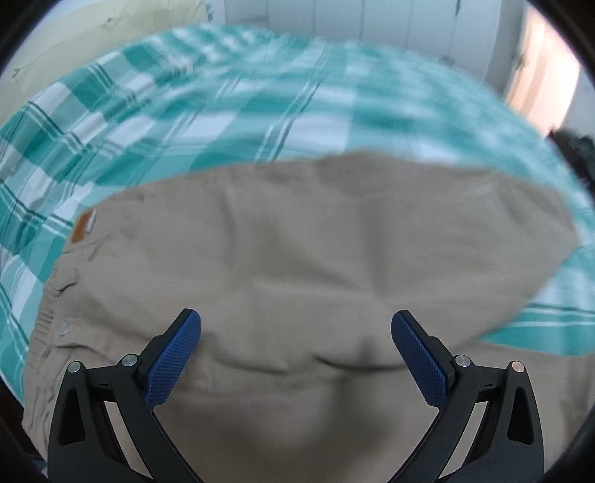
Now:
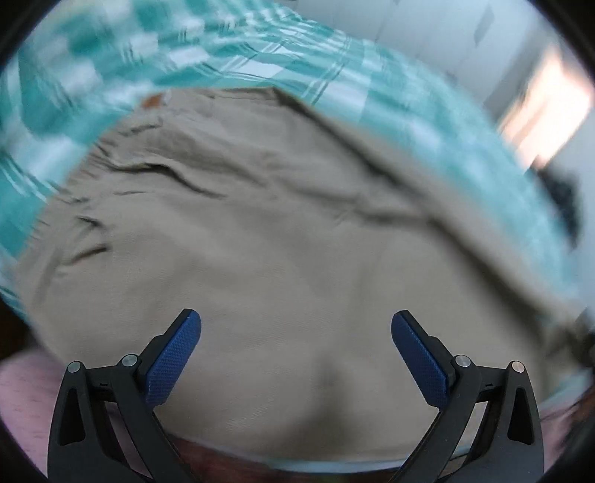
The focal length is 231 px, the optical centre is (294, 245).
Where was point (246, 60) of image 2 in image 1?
[193, 116]
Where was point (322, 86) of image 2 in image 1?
[283, 130]
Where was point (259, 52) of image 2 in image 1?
[210, 100]
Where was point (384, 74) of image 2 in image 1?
[372, 78]
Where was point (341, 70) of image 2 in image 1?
[315, 91]
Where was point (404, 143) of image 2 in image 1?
[409, 190]
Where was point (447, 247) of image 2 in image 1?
hidden
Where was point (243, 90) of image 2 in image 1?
[175, 177]
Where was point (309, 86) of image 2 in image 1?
[266, 136]
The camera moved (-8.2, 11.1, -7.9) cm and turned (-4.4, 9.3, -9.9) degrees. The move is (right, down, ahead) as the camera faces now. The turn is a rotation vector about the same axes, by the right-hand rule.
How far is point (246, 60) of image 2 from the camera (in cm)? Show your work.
In image 1: (193, 116)
Lens distortion: too large to triangulate
Estimated depth ~ 36.0 cm
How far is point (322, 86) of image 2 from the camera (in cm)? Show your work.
In image 1: (283, 130)
Lens distortion: too large to triangulate
Estimated depth ~ 35.6 cm
